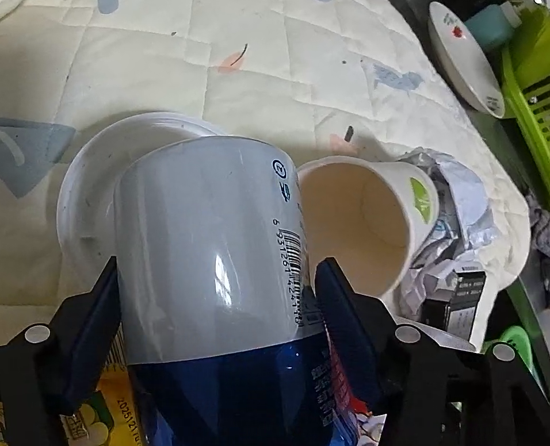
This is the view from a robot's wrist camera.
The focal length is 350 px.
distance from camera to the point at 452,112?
345 mm

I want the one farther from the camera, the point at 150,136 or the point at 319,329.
The point at 150,136

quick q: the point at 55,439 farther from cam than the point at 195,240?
No

